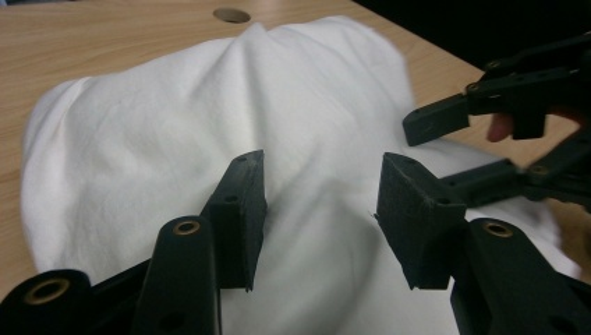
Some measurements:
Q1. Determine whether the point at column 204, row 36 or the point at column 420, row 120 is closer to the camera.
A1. the point at column 420, row 120

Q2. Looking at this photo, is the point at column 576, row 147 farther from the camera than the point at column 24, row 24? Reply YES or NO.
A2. NO

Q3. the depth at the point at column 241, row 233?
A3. 2.9 inches

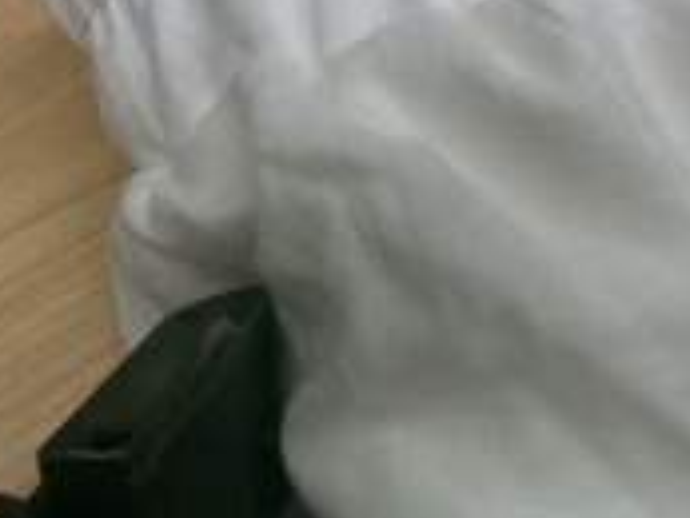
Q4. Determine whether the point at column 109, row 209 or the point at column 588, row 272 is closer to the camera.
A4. the point at column 588, row 272

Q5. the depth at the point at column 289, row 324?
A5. 3.8 inches

